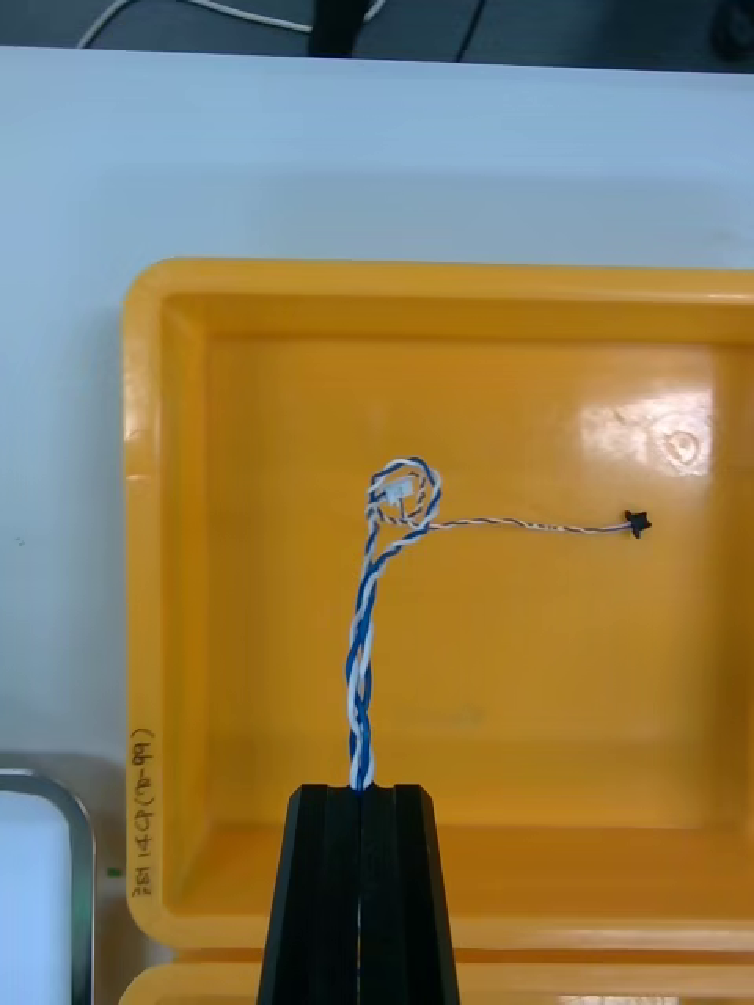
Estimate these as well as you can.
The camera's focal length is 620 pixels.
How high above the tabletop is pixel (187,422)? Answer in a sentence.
It's 2 centimetres up.
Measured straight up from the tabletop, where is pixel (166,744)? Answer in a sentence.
It's 6 centimetres up.
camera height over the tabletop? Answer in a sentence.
It's 33 centimetres up.
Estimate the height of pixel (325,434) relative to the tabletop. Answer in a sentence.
It's 0 centimetres up.
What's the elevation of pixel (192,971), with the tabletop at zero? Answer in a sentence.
It's 7 centimetres up.
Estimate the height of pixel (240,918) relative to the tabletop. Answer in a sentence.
It's 6 centimetres up.
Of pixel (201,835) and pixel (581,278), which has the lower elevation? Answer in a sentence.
Pixel (201,835) is lower.
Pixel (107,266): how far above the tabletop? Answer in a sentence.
Its height is 0 centimetres.
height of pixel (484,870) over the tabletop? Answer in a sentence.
Its height is 3 centimetres.
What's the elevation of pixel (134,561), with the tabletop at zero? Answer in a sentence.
It's 7 centimetres up.
